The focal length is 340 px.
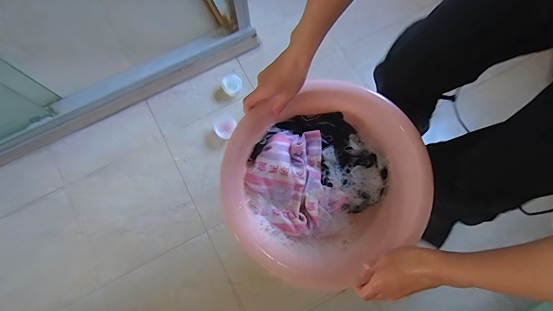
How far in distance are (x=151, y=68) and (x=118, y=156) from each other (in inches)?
10.33

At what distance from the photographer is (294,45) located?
46.8 cm

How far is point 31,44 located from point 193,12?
59.2 centimetres

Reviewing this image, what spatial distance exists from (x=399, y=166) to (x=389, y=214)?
0.084 metres

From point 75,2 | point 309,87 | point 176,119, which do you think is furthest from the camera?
point 75,2

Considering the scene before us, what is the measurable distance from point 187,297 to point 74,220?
1.232ft

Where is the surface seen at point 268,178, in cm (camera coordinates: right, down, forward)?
(-1.4, 3.8, 55.6)

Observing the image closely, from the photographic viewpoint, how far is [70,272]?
875 millimetres

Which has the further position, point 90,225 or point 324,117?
point 90,225

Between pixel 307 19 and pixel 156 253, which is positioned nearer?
pixel 307 19

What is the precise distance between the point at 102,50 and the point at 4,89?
22.25 inches

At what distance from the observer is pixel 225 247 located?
88.9 cm

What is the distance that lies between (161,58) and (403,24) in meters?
0.748

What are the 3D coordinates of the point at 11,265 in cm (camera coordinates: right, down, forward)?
(-68.3, 28.3, 87.5)

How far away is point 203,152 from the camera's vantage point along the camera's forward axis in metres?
0.960

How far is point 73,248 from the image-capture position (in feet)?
2.961

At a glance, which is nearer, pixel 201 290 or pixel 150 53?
pixel 201 290

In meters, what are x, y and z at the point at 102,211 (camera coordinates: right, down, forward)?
(-0.477, 0.153, 0.930)

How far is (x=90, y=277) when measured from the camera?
862 mm

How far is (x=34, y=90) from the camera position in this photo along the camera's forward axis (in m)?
0.871

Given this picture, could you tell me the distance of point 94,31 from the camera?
1262mm

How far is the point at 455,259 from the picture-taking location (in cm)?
38.2

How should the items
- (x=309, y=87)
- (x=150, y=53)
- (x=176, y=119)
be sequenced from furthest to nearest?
(x=150, y=53)
(x=176, y=119)
(x=309, y=87)
